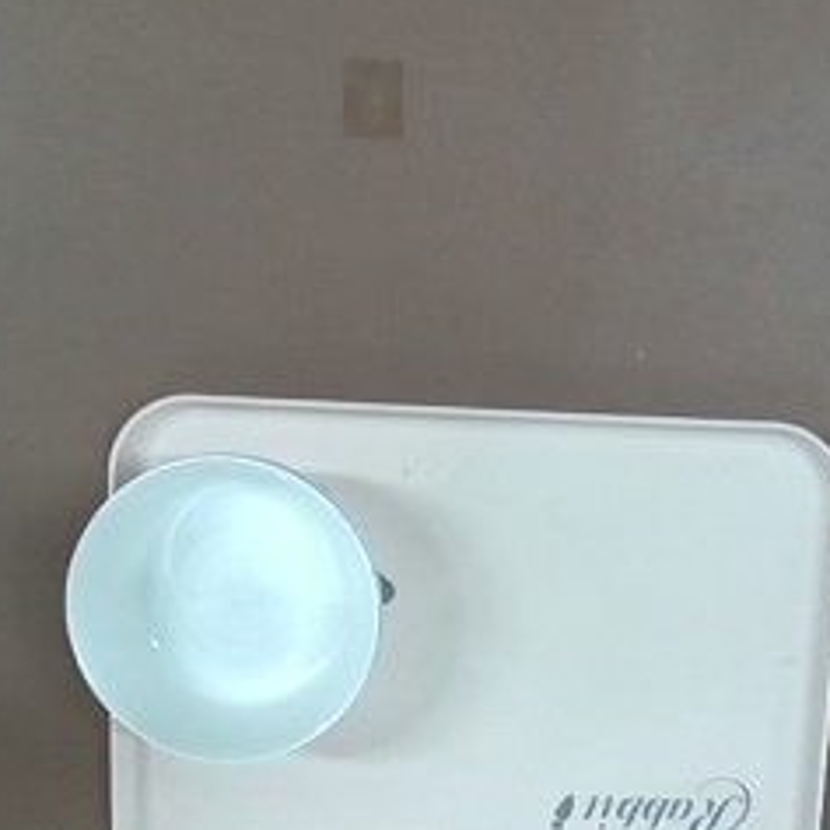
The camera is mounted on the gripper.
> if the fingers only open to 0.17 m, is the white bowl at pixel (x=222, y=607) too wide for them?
no
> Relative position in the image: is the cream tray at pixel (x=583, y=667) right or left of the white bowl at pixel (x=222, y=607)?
right
